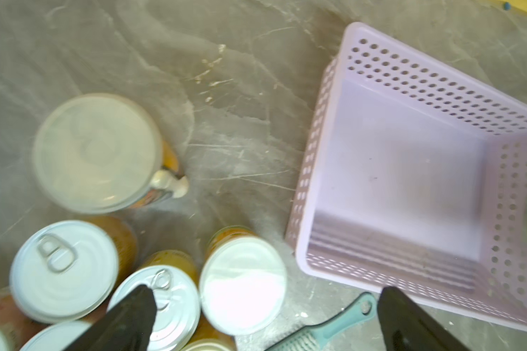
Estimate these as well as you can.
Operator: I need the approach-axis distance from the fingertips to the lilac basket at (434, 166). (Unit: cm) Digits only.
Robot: 26
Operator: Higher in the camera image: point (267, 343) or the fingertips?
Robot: the fingertips
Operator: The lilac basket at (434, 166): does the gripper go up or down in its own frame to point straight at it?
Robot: down
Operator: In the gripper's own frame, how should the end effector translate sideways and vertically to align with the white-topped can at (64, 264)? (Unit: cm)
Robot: 16 left, 7 down
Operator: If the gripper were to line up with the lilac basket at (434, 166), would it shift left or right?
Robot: right
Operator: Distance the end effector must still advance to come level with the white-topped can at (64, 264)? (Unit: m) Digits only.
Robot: 0.08
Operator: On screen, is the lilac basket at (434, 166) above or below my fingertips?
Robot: above
